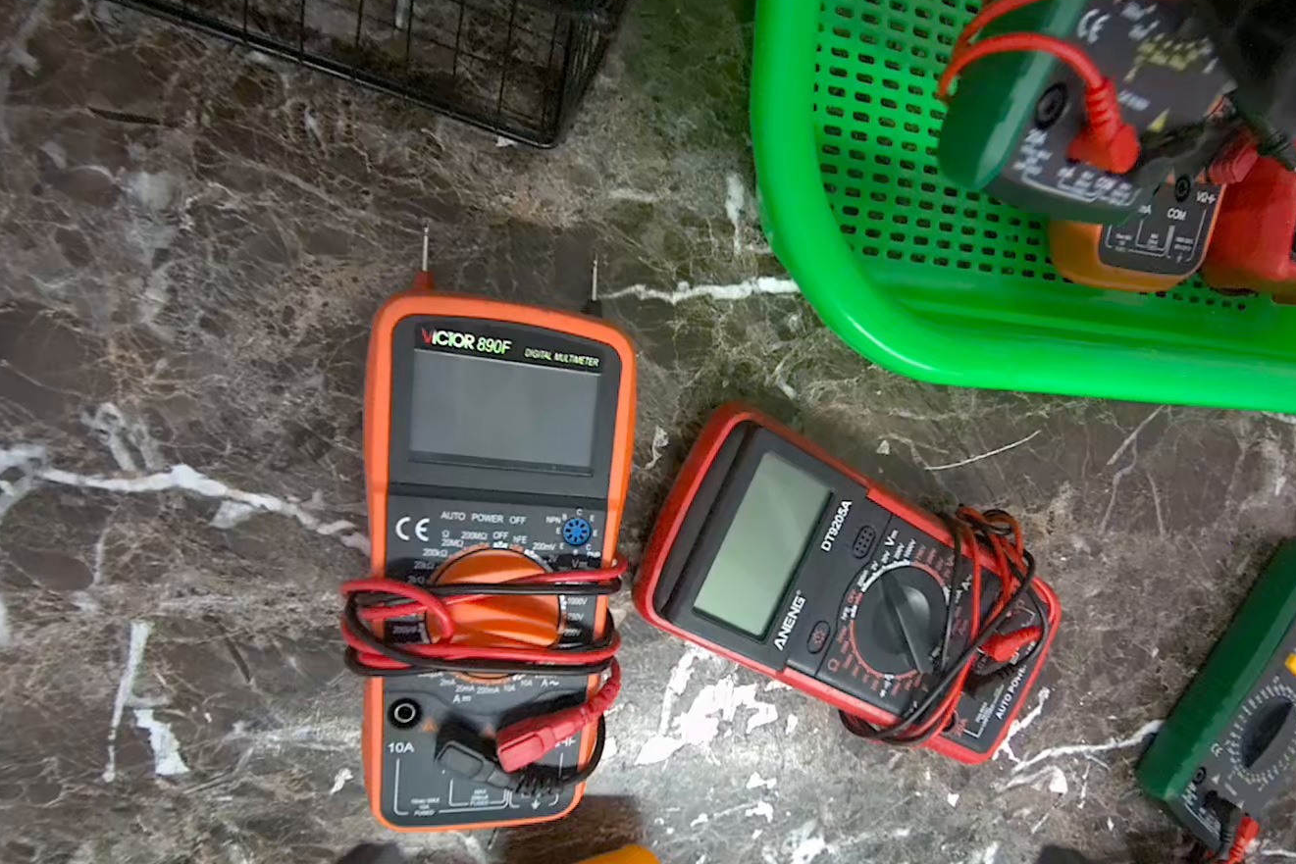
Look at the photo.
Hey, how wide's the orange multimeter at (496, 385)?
I'd put it at 3.0 inches.
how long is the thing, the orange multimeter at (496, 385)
It's 6.5 inches long.
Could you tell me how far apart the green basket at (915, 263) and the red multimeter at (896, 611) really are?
roughly 5.4 inches
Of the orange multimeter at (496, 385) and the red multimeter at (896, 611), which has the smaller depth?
The orange multimeter is closer to the camera.
